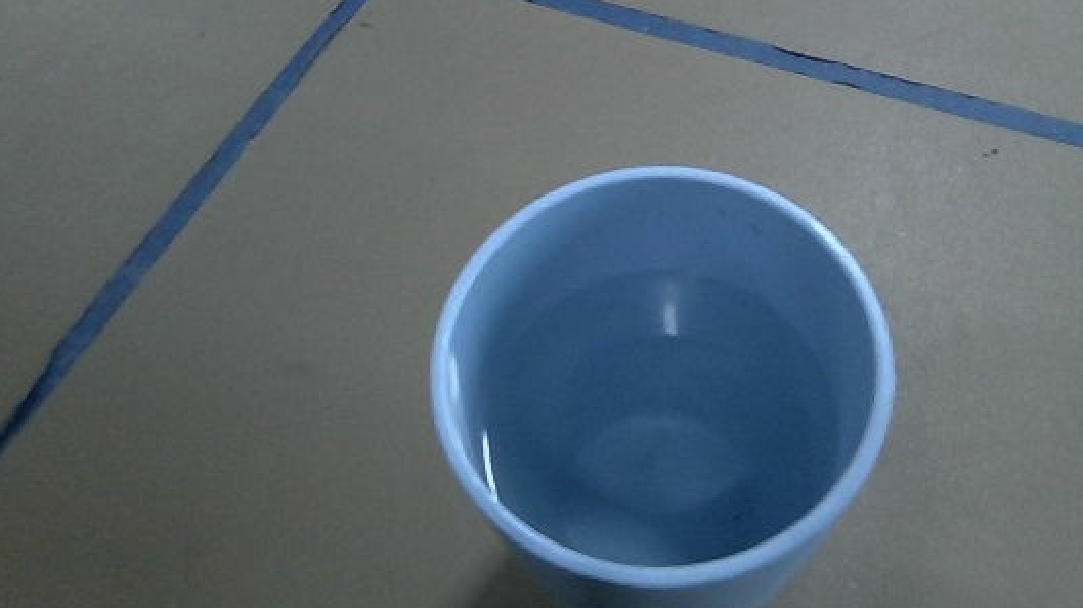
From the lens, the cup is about 23.5 centimetres away.
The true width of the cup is 7.8 centimetres.
